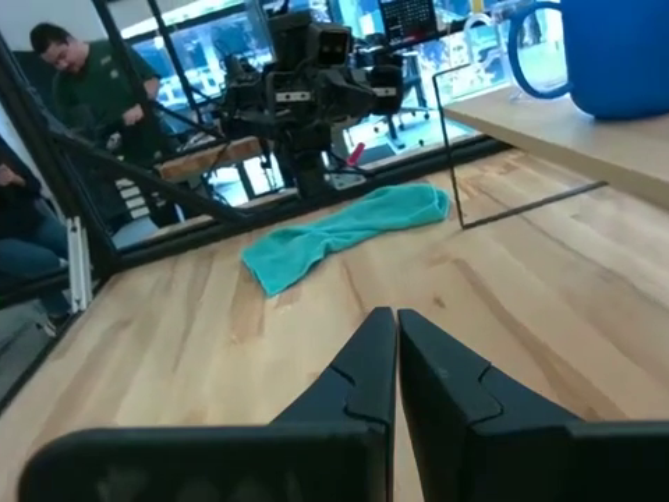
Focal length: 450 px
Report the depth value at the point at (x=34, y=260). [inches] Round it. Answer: The point at (x=34, y=260) sits 94 inches from the camera.
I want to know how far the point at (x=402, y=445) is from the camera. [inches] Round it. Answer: From the lens, the point at (x=402, y=445) is about 11 inches away.
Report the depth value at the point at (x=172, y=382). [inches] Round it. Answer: The camera sees the point at (x=172, y=382) at a depth of 17 inches.
